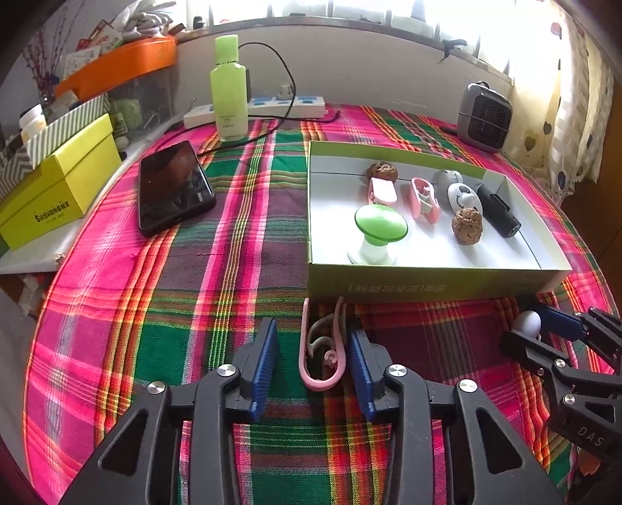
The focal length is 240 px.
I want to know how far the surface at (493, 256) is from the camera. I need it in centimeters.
16.5 cm
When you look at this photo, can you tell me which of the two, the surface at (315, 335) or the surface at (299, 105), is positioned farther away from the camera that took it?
the surface at (299, 105)
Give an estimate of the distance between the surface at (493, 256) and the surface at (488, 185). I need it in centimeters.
11.5 cm
